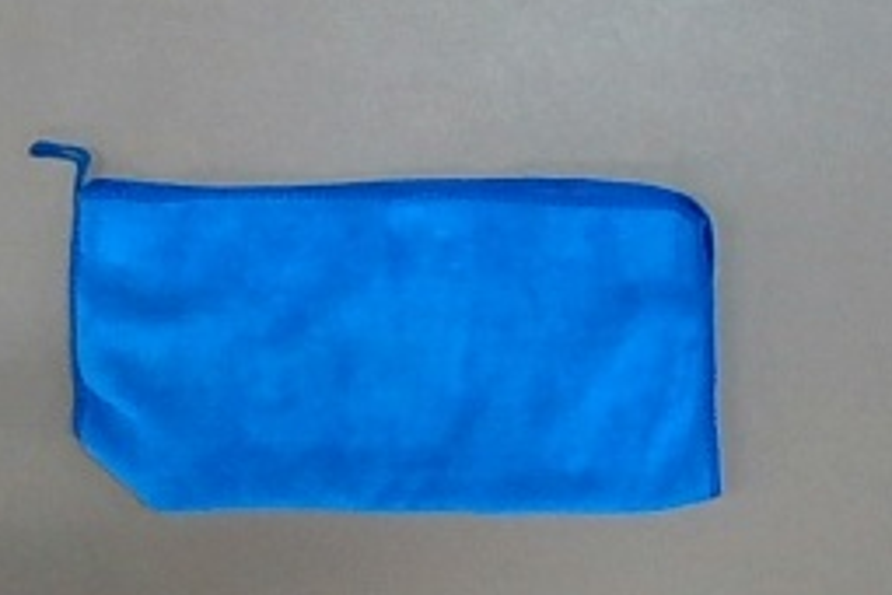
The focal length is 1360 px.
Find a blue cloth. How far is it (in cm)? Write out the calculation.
Position in the image: (397, 344)
Opposite edges: (73, 326), (713, 333)
Size in pixels = √((713 − 73)² + (333 − 326)²) = 640 px
Physical size ≈ 28.2 cm
Distance from the camera = focal length × physical size / size in pixels = 1360 × 28.2 / 640 = 59.9 cm
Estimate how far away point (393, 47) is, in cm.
58.3
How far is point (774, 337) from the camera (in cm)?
60.1
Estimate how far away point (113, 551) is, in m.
0.613
